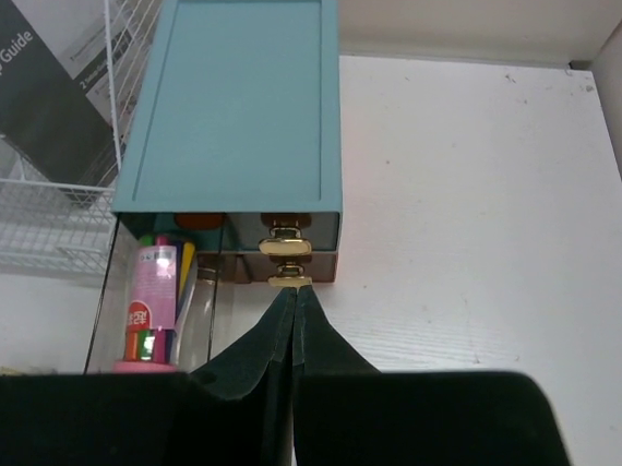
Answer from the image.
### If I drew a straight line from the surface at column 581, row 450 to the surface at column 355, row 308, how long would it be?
About 225 millimetres

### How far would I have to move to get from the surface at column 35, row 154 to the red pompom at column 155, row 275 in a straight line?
Not found

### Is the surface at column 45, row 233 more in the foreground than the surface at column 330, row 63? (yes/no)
No

